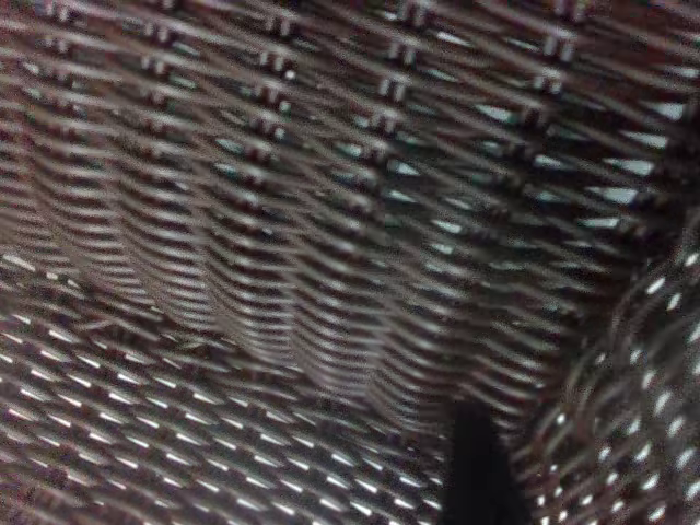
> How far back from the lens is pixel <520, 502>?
9.0 cm
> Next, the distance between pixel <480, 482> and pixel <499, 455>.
0.9 cm
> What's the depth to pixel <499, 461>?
10.0 cm
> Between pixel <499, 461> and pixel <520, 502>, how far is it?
1.0 cm
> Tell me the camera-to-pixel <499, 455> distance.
10.2 cm
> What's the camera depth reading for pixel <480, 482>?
9.4 cm
